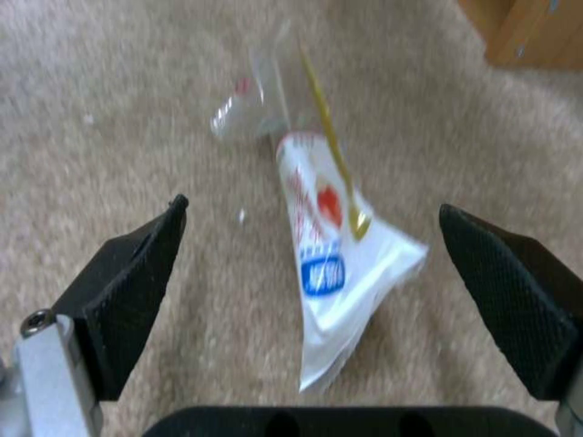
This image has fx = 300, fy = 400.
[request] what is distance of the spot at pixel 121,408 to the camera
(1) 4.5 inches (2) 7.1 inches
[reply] (1) 4.5 inches
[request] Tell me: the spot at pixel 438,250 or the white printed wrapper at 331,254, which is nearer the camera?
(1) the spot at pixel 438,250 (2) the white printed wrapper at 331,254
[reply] (2) the white printed wrapper at 331,254
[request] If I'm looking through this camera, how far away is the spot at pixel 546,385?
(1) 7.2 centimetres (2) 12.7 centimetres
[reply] (1) 7.2 centimetres
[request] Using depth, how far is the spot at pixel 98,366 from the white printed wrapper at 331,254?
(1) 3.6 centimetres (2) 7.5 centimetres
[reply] (2) 7.5 centimetres
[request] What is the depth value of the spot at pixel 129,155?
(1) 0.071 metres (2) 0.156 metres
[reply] (2) 0.156 metres
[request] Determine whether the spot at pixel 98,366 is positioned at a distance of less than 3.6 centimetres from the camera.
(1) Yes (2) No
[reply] (2) No
